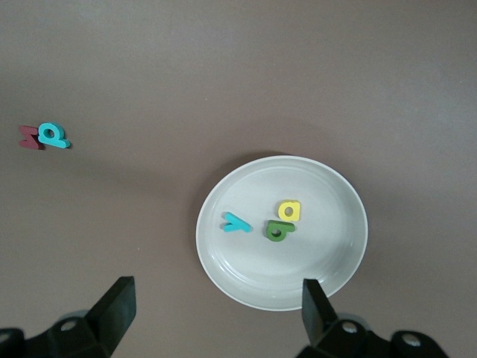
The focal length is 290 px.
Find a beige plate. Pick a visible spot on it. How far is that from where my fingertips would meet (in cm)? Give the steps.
Where the fingertips would meet: pixel (221, 285), depth ≈ 16.4 cm
Beige plate: pixel (335, 262), depth ≈ 35.7 cm
Forward = object depth − fingertip depth = 35.7 − 16.4 = 19.3 cm
Right of the fingertips ≈ 12.9 cm
Down from the fingertips ≈ 4.2 cm
Distance = √(forward² + right² + down²) = √(19.3² + 12.9² + 4.2²) = 23.6 cm
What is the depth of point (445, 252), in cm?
36.3
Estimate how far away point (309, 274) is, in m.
0.37
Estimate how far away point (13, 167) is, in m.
0.34
